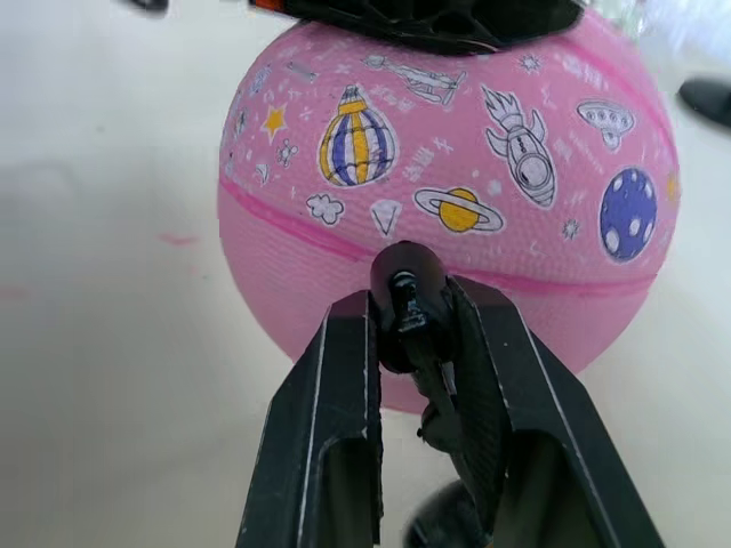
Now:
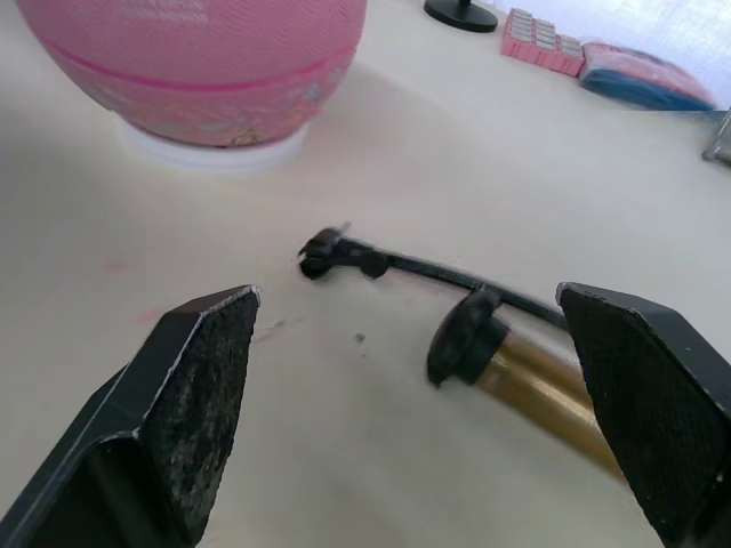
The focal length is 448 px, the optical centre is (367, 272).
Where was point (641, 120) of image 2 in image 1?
out of view
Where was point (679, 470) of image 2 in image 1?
on the gripper
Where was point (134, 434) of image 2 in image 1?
on the gripper
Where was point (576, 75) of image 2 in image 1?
out of view
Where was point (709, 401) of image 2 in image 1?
on the gripper
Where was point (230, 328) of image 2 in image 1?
on the gripper
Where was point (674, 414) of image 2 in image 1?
on the gripper
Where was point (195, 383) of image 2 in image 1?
on the gripper
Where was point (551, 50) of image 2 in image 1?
out of view
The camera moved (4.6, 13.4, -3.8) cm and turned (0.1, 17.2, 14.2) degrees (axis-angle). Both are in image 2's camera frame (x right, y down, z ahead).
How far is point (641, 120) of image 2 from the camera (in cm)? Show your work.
In image 1: out of view, so can't triangulate
Depth ≈ 48.4 cm
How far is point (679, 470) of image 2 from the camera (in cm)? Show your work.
In image 1: it moves with the camera, so can't triangulate
Depth ≈ 6.4 cm
